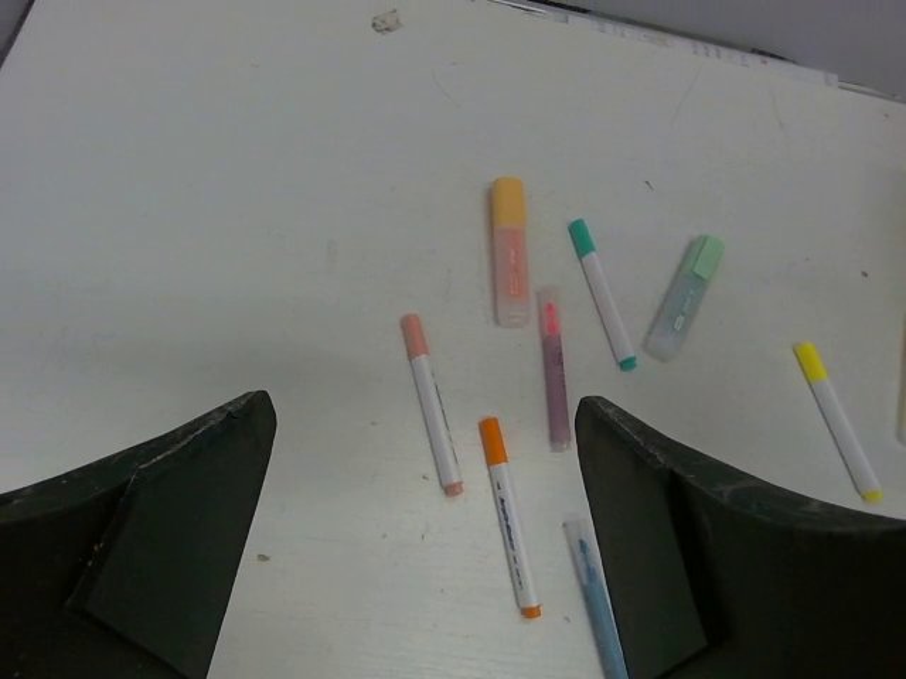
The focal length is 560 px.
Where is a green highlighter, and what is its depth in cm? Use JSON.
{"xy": [671, 324], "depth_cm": 41.2}
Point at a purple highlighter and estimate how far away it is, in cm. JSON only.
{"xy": [548, 310], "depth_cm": 40.5}
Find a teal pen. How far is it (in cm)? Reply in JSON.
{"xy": [581, 534], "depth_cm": 35.6}
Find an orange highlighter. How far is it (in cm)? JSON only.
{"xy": [507, 194], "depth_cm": 42.0}
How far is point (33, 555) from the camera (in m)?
0.064
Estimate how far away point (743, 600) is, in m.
0.067
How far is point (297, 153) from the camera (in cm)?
42.0
